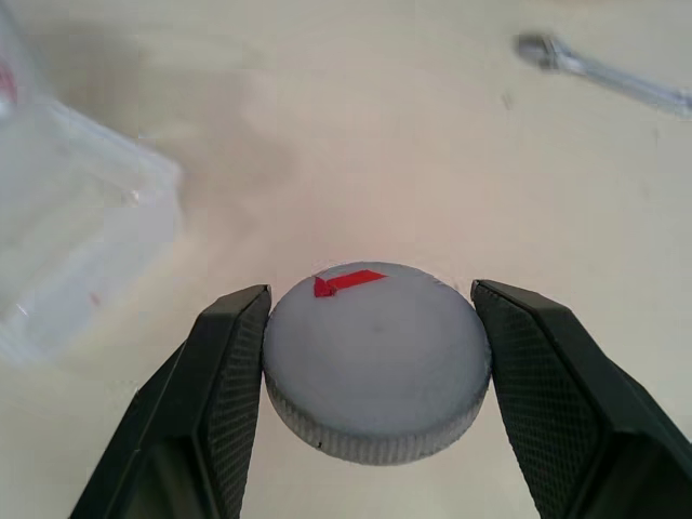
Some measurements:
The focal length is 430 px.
Seen from the camera, the grey lid at <377, 358> lies at a depth of 8.5 cm.
Point <520, 344> has a depth from the camera of 7.8 cm.
In camera coordinates, point <439, 373> has a depth of 8.3 cm.
Of point <548, 63> and point <535, 385>, the one nearer the lens is point <535, 385>.
Along the camera's viewing axis, point <623, 373> is 6.4 cm out.
